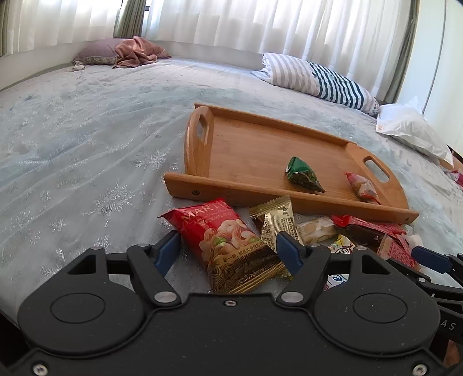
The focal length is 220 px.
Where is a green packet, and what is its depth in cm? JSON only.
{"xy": [304, 175], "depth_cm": 24.8}
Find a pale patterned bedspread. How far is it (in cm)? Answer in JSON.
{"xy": [86, 144], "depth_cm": 23.9}
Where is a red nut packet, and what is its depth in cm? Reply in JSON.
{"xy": [228, 240], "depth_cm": 14.2}
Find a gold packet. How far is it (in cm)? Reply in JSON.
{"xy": [275, 219], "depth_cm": 18.5}
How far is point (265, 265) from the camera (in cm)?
14.0
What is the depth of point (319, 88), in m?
1.156
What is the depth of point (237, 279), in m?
0.129
